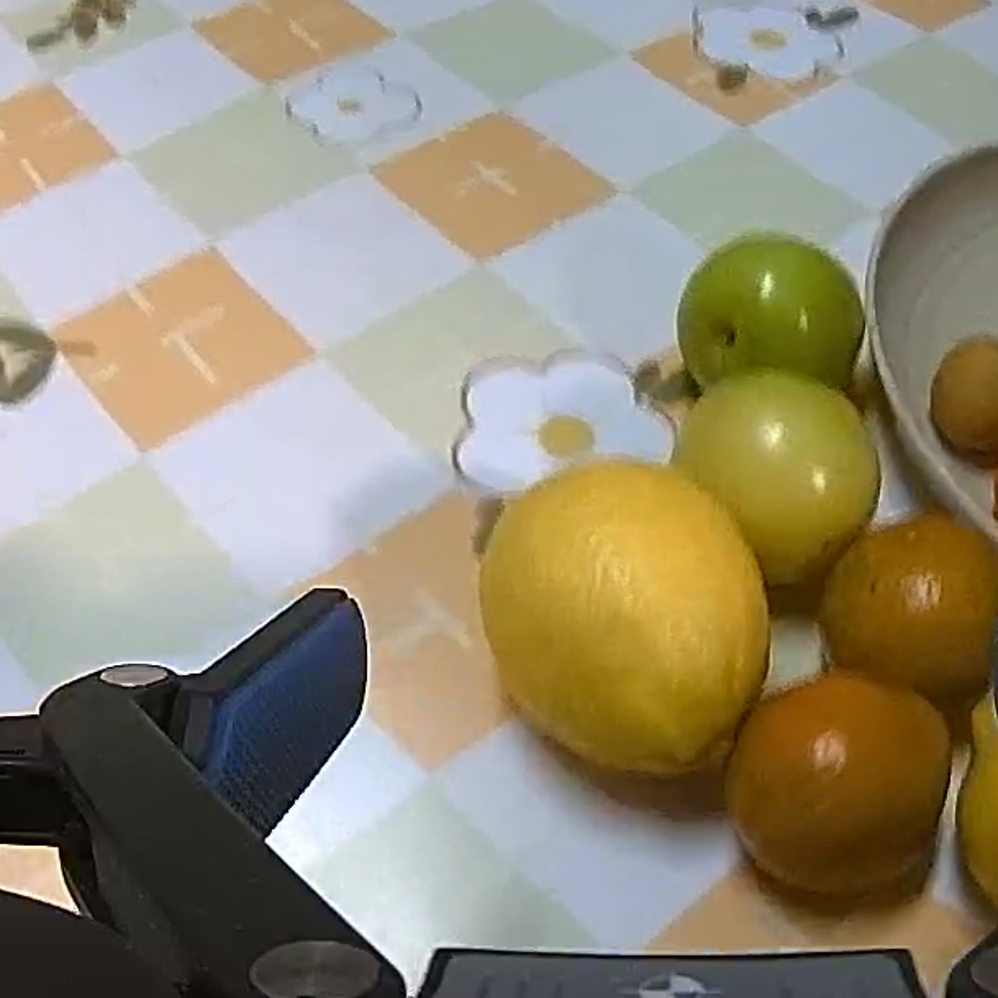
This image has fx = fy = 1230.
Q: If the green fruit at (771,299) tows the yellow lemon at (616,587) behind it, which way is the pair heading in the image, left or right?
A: right
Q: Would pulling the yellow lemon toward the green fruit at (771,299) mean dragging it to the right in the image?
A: yes
